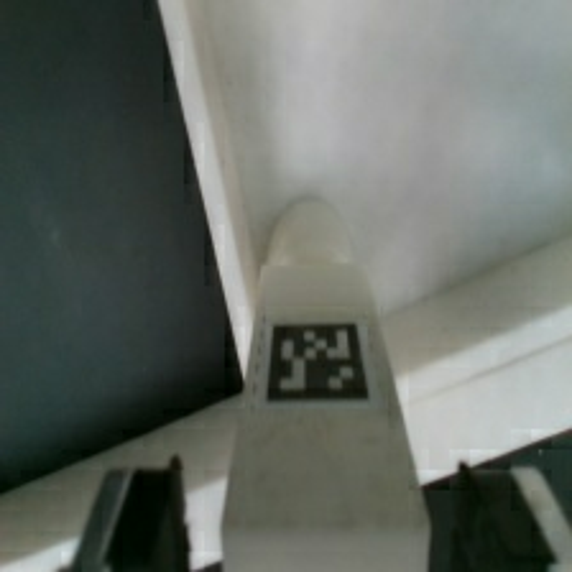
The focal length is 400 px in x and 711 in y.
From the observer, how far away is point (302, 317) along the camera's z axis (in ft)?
0.327

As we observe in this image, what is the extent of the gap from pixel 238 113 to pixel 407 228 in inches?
2.63

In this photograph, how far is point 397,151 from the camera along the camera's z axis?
0.146 m

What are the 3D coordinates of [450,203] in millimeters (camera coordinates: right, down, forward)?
(60, -16, 150)

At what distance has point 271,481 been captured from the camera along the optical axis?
6.6cm

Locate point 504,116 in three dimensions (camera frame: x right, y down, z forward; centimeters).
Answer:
(7.5, -3.3, 14.3)

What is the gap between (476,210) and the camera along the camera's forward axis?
0.150m

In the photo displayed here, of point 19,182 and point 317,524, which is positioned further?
point 19,182

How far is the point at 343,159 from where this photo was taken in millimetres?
146

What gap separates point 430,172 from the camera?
0.147 metres

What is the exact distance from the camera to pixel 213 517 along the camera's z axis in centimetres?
15.1

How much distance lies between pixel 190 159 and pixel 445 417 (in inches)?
4.13

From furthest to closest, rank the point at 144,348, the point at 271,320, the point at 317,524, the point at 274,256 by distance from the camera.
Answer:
the point at 144,348 → the point at 274,256 → the point at 271,320 → the point at 317,524

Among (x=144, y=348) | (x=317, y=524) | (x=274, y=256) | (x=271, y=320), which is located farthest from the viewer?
(x=144, y=348)

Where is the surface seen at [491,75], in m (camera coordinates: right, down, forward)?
(0.069, -0.040, 0.139)

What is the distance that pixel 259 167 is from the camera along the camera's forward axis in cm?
14.7

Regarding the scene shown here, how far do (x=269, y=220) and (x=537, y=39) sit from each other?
99 millimetres

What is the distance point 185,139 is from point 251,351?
0.073 metres

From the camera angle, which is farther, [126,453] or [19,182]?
[126,453]

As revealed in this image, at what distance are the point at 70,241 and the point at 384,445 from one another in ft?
0.439

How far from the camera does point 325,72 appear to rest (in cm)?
13.9

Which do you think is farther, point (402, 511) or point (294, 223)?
point (294, 223)

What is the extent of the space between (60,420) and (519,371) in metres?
0.181
